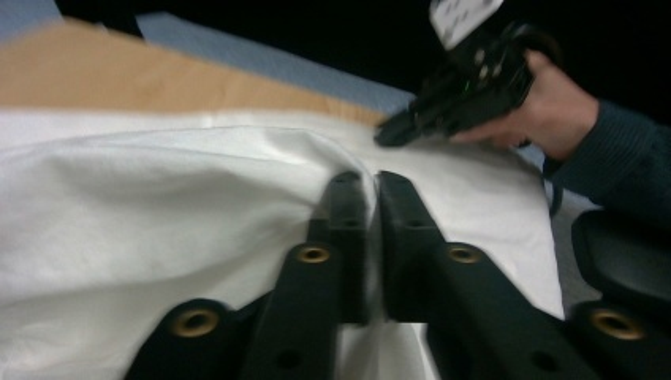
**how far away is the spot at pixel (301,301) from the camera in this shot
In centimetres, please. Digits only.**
6.1

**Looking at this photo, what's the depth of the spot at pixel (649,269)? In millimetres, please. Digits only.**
260

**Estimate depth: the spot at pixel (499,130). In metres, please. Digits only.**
0.303

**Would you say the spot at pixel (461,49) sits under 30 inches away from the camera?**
yes

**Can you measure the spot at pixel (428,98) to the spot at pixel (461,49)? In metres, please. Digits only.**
0.048

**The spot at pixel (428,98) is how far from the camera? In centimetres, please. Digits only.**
30.8

